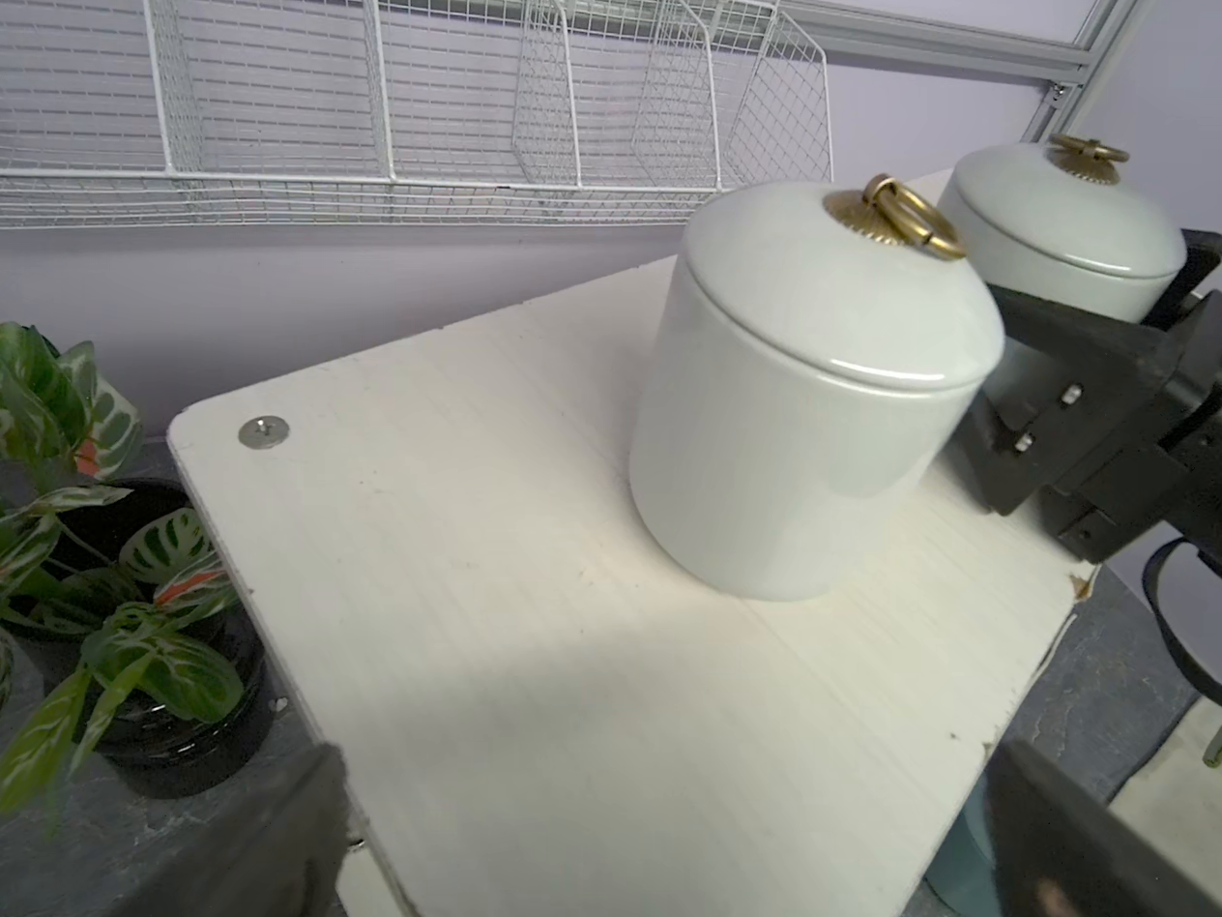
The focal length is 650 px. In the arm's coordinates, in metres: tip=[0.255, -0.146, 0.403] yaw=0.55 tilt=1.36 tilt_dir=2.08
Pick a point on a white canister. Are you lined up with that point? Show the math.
White canister: pixel (832, 333)
Going straight down, the gripper lands at: (601, 888)
Error right in the picture ≈ 0.027 m
Error up in the picture ≈ 0.063 m
Picture right, in the arm's axes = (cos(yaw), sin(yaw)) = (cos(0.55), sin(0.55)) = (0.853, 0.523)
Picture up, in the arm's axes = (-sin(yaw), cos(yaw)) = (-0.523, 0.853)
Move = error right × picture right + error up × picture up = 0.027 × (0.853, 0.523) + 0.063 × (-0.523, 0.853) = (-0.010, 0.068) m
New position = tip + move = (0.255, -0.146) + (-0.010, 0.068) = (0.245, -0.078) m
Length of the move = √((-0.010)² + 0.068²) = 0.069 m
Lined up (within 0.02 m)? 0.069 ≥ 0.02, so no
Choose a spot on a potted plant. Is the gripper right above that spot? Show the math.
Potted plant: pixel (85, 571)
Going straight down, the gripper lands at: (601, 888)
Error right in the picture ≈ -0.253 m
Error up in the picture ≈ 0.174 m
Picture right, in the arm's axes = (cos(yaw), sin(yaw)) = (cos(0.55), sin(0.55)) = (0.853, 0.523)
Picture up, in the arm's axes = (-sin(yaw), cos(yaw)) = (-0.523, 0.853)
Move = error right × picture right + error up × picture up = -0.253 × (0.853, 0.523) + 0.174 × (-0.523, 0.853) = (-0.307, 0.016) m
New position = tip + move = (0.255, -0.146) + (-0.307, 0.016) = (-0.052, -0.130) m
Length of the move = √((-0.307)² + 0.016²) = 0.307 m
Lined up (within 0.02 m)? 0.307 ≥ 0.02, so no
